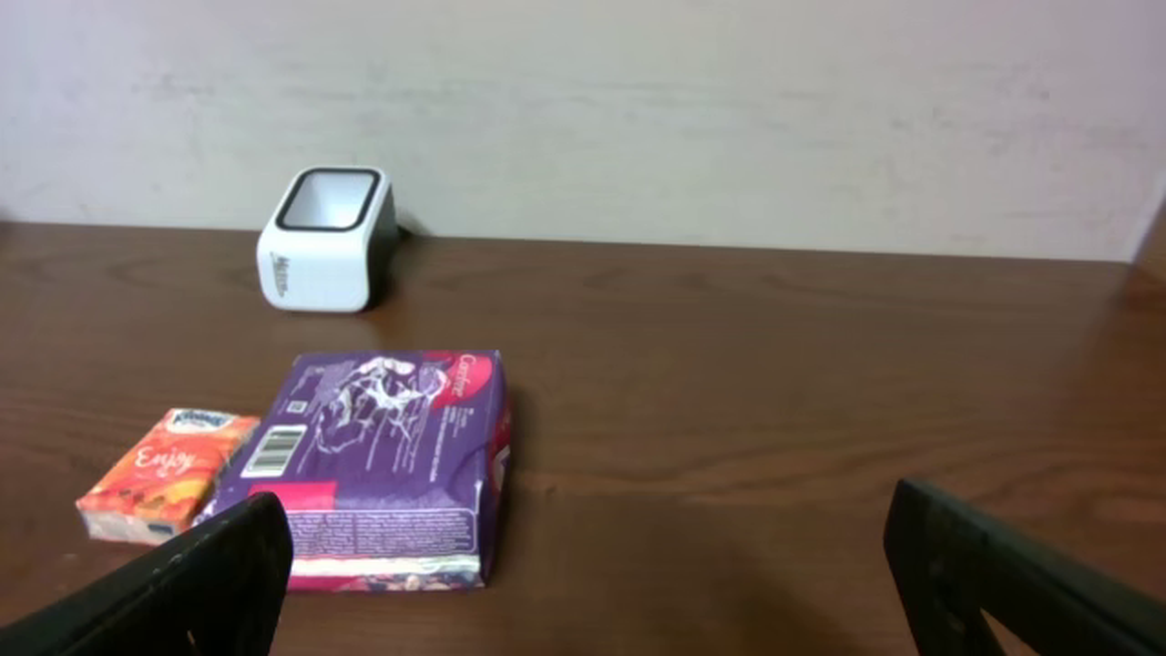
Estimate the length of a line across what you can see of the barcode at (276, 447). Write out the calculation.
Real size ≈ 2.7 cm
Endpoints: (259, 476), (289, 426)
Size in the image = √((289 − 259)² + (476 − 426)²) = 58 px
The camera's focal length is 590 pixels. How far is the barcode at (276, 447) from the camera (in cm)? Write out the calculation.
Depth = focal length × real size ÷ size in the image = 590 × 2.7 ÷ 58 = 27.5 cm
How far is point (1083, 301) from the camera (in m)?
0.521
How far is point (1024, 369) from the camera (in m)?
0.429
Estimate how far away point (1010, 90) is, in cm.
51.8
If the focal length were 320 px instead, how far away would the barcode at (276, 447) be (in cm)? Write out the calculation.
Depth = focal length × real size ÷ size in the image = 320 × 2.7 ÷ 58 = 14.9 cm
